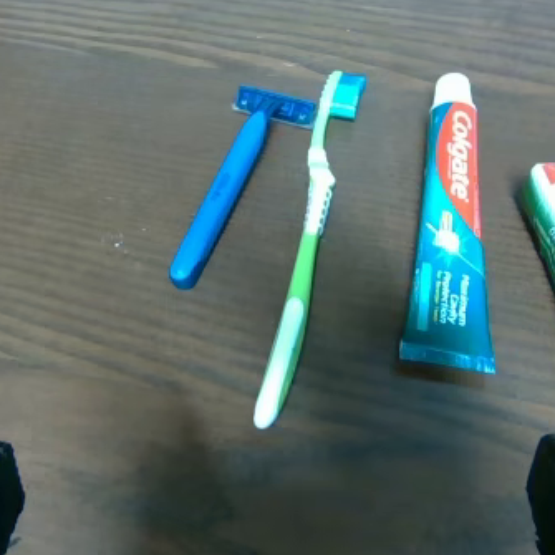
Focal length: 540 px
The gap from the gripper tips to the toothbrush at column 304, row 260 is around 13.1 cm.
